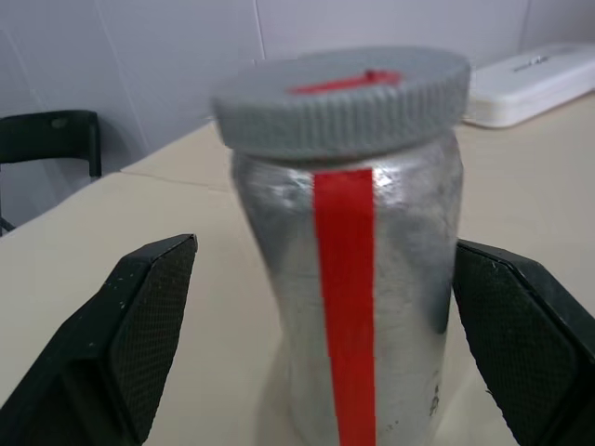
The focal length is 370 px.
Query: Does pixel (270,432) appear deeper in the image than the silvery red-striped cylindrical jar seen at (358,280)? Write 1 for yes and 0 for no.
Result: 1
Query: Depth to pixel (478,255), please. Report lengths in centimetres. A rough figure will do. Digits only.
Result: 8
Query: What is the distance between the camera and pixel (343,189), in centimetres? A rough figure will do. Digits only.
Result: 6
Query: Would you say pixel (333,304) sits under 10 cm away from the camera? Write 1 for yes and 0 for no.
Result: 1
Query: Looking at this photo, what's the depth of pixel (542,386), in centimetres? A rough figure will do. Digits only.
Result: 6
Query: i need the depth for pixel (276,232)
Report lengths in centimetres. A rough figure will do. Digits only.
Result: 7
